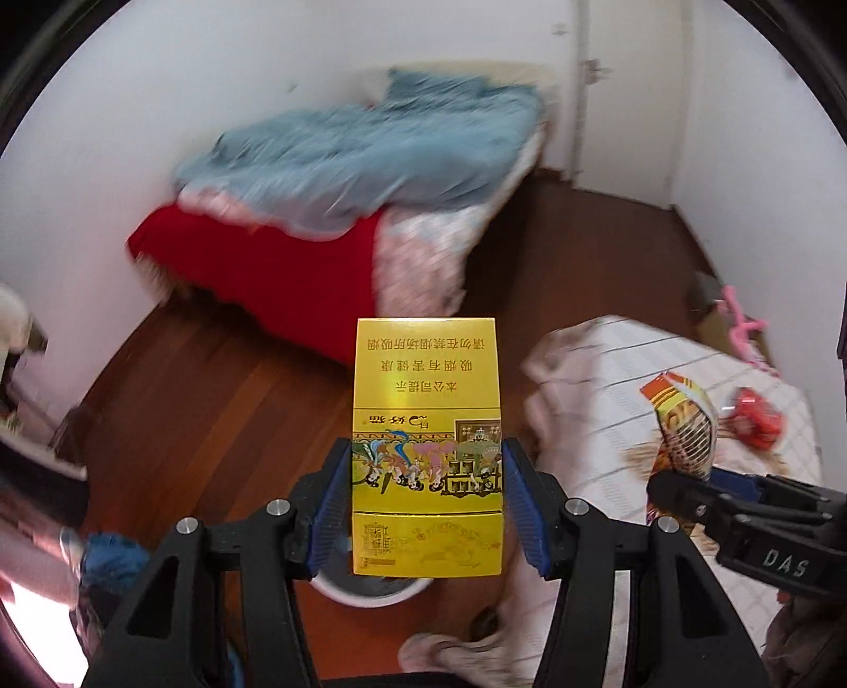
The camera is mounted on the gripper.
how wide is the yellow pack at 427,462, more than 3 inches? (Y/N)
N

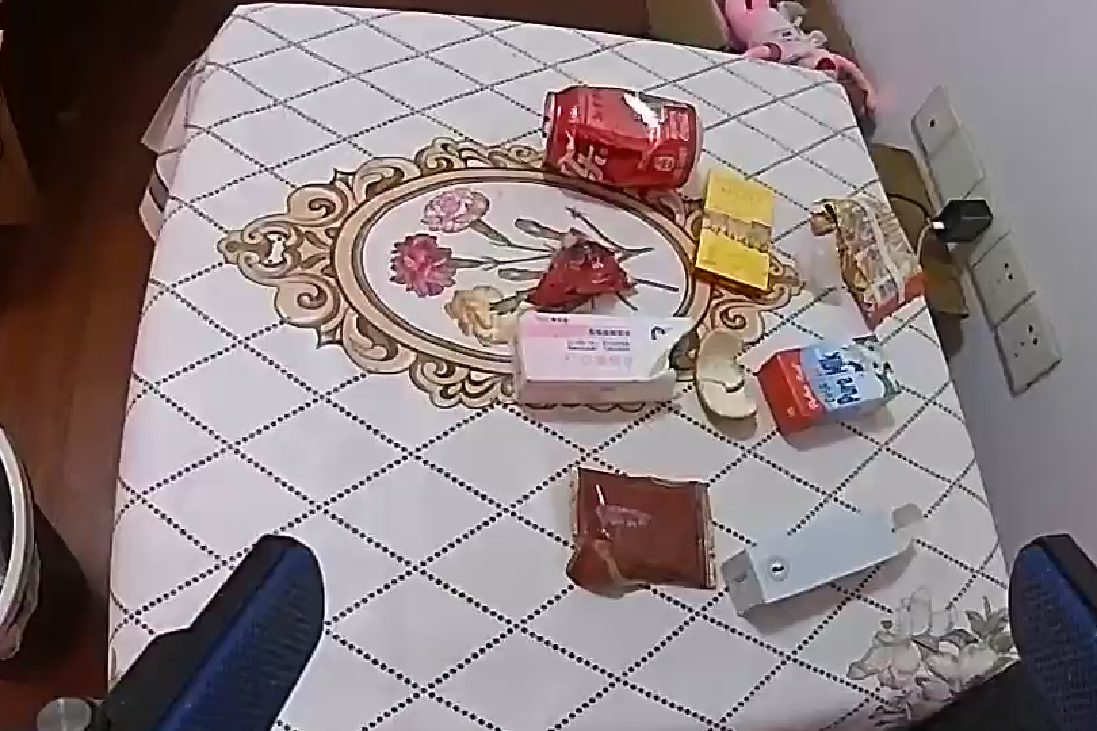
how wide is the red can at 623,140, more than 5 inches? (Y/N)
N

